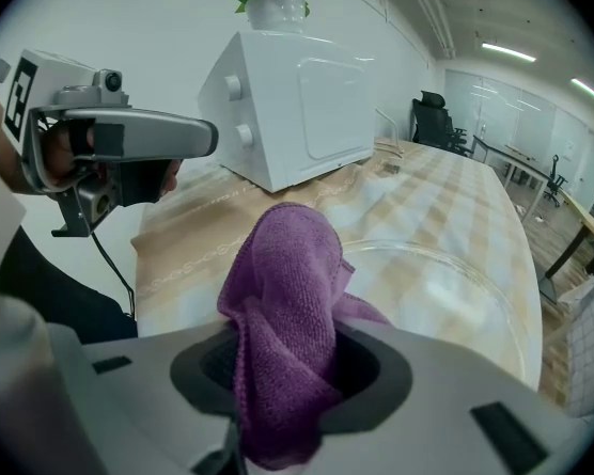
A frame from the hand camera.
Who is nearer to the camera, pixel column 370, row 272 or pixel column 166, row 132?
Closer: pixel column 166, row 132

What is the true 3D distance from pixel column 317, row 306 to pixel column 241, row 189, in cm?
Best guess: 30.6 cm.

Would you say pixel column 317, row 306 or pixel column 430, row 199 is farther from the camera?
The farther one is pixel column 430, row 199.

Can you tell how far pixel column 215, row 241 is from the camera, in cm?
20.9 cm or so.

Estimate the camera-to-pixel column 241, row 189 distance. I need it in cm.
Pixel column 241, row 189 sits about 31.7 cm away.

